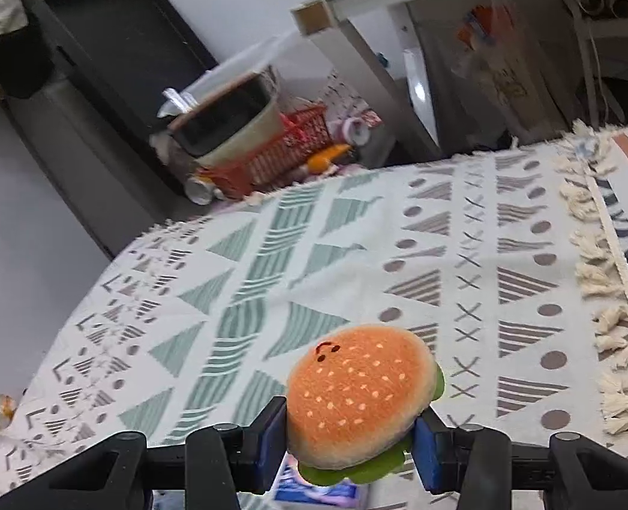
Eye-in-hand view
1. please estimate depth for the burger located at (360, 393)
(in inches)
The camera is 4.6 inches from the burger located at (360, 393).
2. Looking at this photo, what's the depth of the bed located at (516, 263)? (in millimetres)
Depth: 312 millimetres.
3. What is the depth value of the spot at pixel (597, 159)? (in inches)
Maybe 14.2 inches.
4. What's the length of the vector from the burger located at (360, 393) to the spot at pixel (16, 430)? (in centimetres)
Around 59.4 centimetres, point to point.
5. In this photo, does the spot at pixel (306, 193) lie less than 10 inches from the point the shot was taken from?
No.
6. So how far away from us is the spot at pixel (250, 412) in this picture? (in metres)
Somewhere near 0.311 metres.
